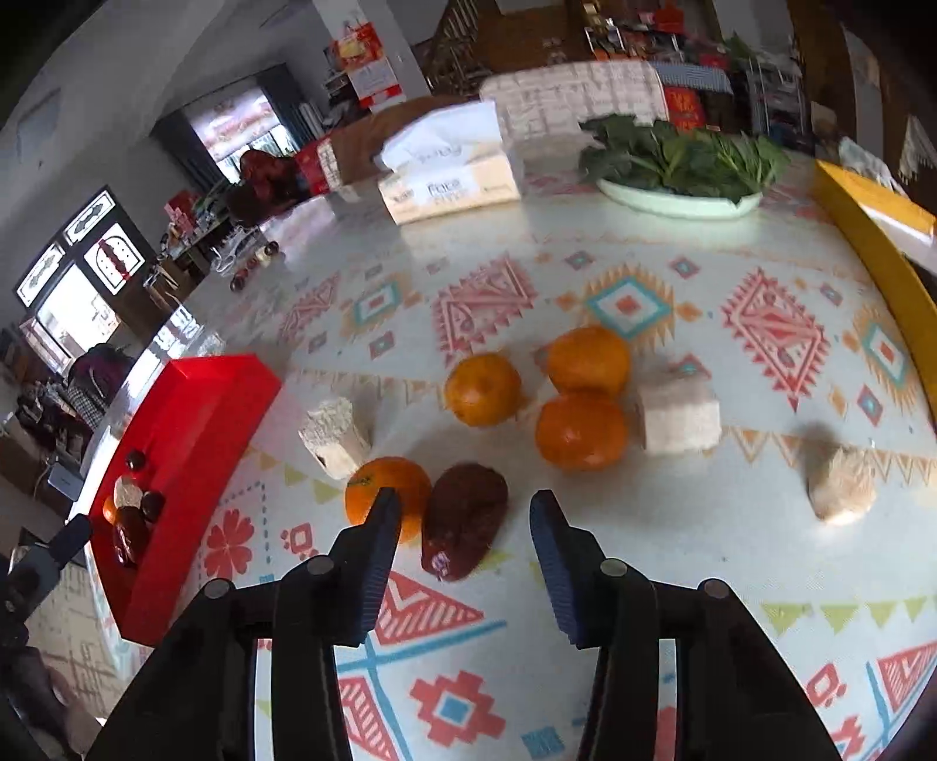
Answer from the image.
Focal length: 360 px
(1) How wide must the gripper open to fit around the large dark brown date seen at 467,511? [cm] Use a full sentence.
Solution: In reality, the large dark brown date seen at 467,511 is 2.6 cm wide.
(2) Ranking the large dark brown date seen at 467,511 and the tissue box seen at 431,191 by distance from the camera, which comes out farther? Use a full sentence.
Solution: Between the tissue box seen at 431,191 and the large dark brown date seen at 467,511, the one that lies farther from the camera is the tissue box.
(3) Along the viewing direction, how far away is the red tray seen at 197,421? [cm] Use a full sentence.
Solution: The red tray seen at 197,421 lies at roughly 27.2 cm from the camera.
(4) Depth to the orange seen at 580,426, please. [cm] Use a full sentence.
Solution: From the look of it, the orange seen at 580,426 is 11.7 cm from the camera.
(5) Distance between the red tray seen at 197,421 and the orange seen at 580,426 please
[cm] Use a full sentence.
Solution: The distance from the red tray seen at 197,421 to the orange seen at 580,426 is 32.9 cm.
